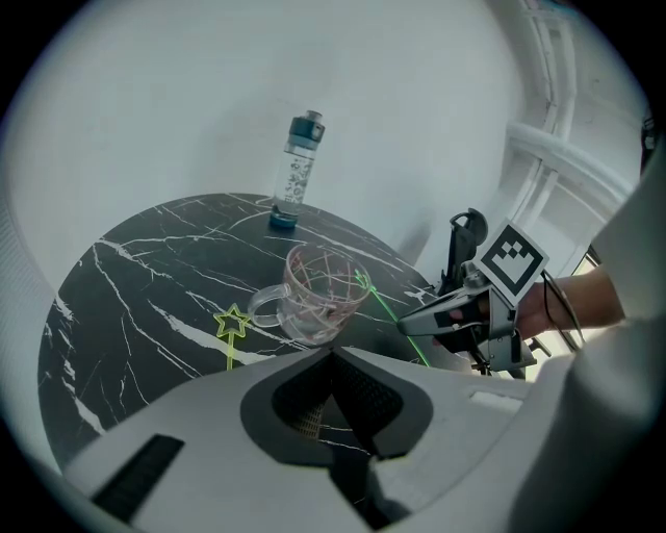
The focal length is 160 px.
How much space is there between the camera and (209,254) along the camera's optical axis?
0.724 ft

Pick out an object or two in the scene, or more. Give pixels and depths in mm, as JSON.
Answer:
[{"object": "yellow star stick", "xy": [232, 325], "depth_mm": 156}]

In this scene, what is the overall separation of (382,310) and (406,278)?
0.180m

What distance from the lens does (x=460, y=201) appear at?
1.041 meters

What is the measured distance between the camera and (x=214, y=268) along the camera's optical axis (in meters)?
0.206

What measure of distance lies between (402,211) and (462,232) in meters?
0.386

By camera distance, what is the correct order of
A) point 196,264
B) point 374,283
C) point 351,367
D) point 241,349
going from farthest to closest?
1. point 374,283
2. point 196,264
3. point 241,349
4. point 351,367

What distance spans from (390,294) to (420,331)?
0.145 m

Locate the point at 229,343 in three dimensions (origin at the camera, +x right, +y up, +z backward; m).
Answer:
(-0.107, -0.079, -0.140)

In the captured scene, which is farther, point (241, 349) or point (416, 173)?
point (416, 173)

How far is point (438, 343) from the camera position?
19.0 centimetres

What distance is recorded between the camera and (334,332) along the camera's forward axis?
16.7 cm

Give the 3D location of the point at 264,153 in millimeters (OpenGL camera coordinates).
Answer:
(-242, 418, -474)

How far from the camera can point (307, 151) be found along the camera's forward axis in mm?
277

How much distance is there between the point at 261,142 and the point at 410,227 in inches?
40.73

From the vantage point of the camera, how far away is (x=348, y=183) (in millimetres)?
699

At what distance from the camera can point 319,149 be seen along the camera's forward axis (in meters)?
0.552

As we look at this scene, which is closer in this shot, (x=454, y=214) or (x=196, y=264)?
(x=196, y=264)
